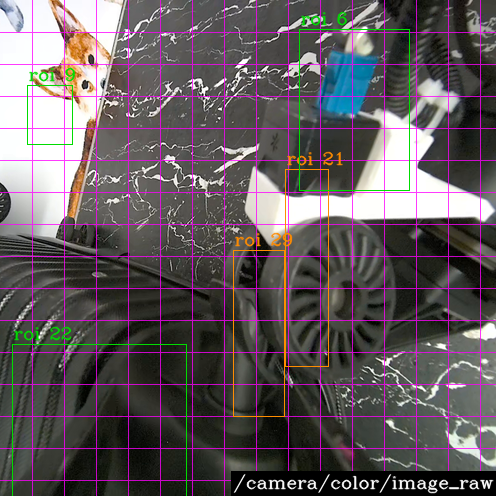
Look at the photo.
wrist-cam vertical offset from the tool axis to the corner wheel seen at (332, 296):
Up: 0.037m
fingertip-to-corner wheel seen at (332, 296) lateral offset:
Right: 0.037m
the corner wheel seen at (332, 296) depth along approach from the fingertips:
0.005m
